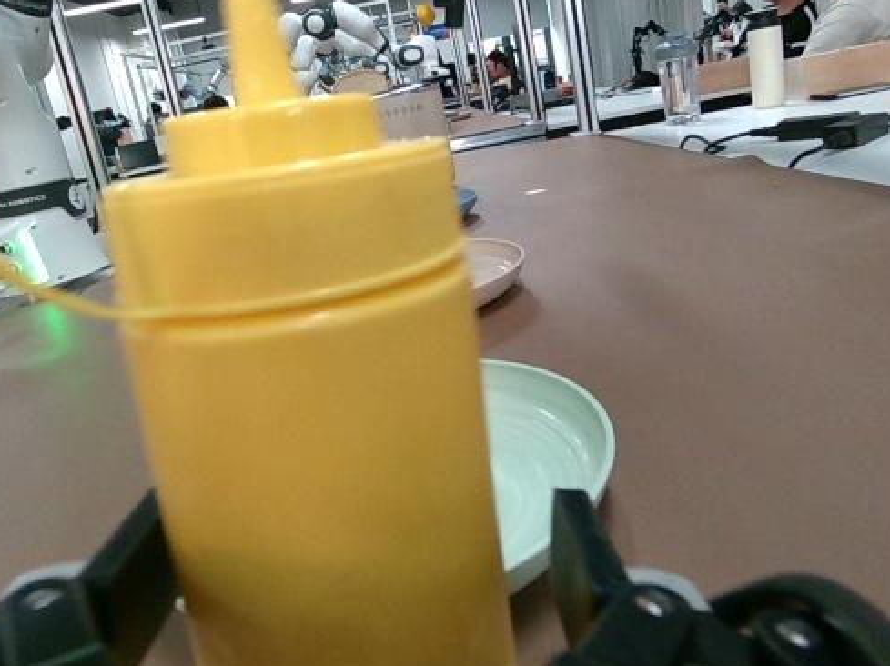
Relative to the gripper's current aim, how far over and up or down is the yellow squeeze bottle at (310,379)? Left by 0.6cm, up by 4.9cm.
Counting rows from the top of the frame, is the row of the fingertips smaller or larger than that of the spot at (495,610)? Smaller.
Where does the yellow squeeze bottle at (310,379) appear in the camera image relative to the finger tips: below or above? Above.
